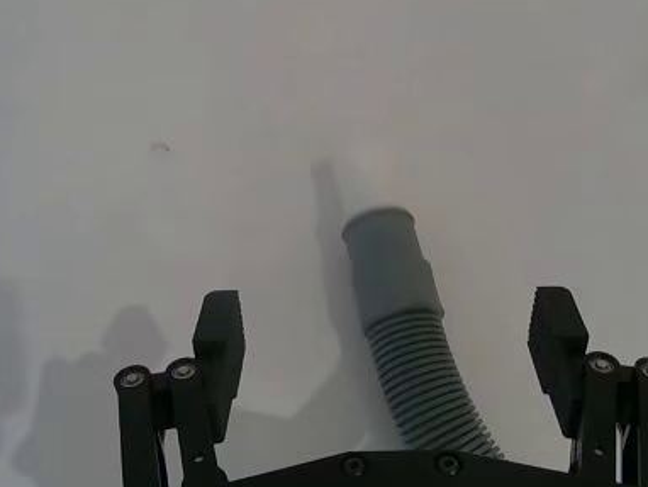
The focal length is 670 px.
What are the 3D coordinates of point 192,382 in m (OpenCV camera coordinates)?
(-0.028, 0.030, 0.146)

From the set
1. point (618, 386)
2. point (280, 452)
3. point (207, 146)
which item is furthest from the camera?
point (207, 146)

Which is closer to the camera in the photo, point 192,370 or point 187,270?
point 192,370

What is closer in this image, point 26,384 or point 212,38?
point 26,384

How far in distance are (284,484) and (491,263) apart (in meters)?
0.133

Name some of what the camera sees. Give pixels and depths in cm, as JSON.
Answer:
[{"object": "pipe", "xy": [419, 365], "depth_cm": 18.7}]

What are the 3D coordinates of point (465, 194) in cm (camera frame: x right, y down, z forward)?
(4.9, -1.7, 23.0)

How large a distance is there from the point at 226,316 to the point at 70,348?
67 millimetres

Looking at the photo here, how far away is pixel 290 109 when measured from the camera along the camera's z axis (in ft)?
0.788

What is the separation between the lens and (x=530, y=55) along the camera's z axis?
0.841ft

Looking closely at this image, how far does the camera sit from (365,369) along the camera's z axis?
20.5cm

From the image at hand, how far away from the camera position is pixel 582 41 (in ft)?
0.855

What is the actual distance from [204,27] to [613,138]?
159 millimetres

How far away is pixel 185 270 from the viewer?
0.214 m

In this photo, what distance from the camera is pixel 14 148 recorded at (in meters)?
0.229

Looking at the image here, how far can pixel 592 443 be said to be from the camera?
0.410 ft

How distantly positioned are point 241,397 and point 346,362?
0.033m

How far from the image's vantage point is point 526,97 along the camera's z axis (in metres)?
0.248
